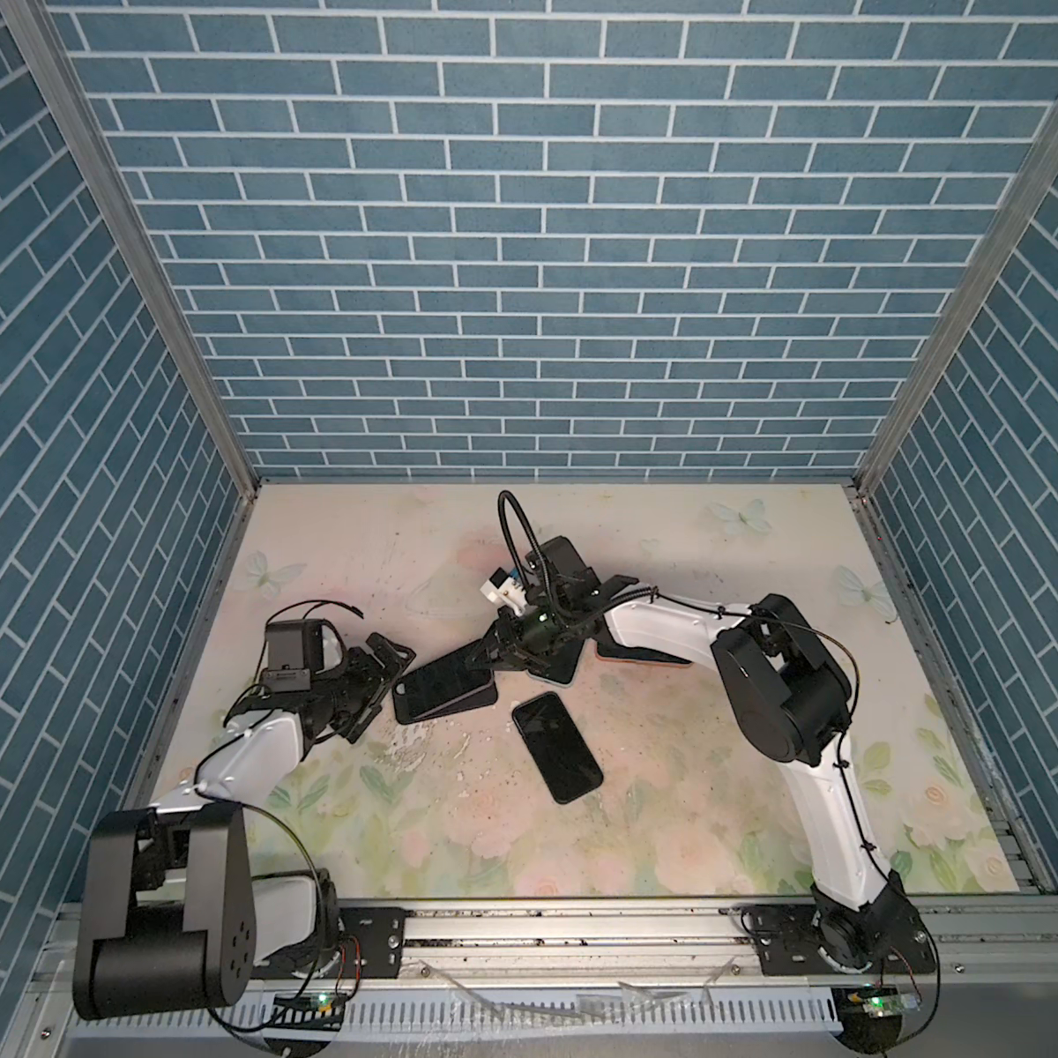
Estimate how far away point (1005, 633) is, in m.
0.91
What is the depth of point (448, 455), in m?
1.24
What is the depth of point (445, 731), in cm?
92.0
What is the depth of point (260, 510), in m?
1.21
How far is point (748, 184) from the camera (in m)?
0.86
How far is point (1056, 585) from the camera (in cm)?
82.8
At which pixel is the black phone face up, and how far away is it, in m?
(565, 765), 0.887 m
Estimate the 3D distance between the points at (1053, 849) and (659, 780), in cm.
50.5
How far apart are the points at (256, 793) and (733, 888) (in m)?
0.58
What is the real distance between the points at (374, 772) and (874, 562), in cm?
89.8
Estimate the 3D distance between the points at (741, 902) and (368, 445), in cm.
93.5
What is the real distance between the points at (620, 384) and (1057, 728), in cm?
77.6
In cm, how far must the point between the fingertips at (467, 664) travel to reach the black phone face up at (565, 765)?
19.3
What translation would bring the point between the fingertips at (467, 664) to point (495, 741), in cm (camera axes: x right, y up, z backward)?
3.8, -10.8, -0.1
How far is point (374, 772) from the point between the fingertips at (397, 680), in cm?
12.6
